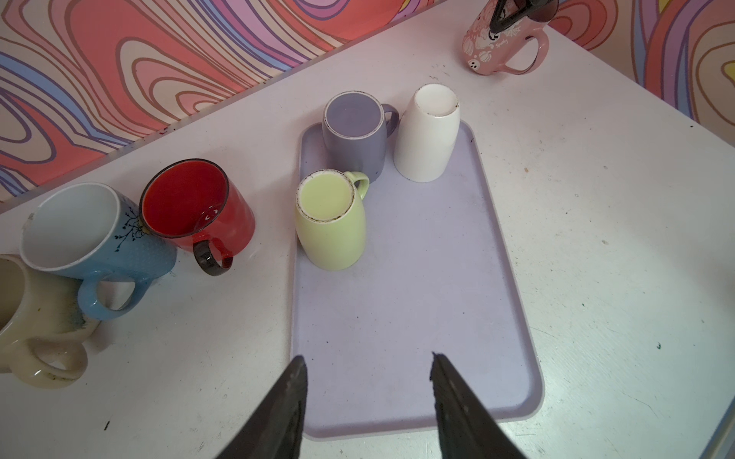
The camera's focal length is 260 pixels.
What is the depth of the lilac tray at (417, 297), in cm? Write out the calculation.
Actual span ≈ 27.6 cm
Edge pixels: (292, 306), (511, 265)
Apparent span = sqrt((511 - 292)^2 + (306 - 265)^2) = 223 px
Distance from the camera = focal length * actual span / apparent span = 260 * 27.6 / 223 = 32.2 cm
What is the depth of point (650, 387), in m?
0.28
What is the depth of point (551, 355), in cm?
29.4
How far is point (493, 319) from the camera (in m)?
0.31
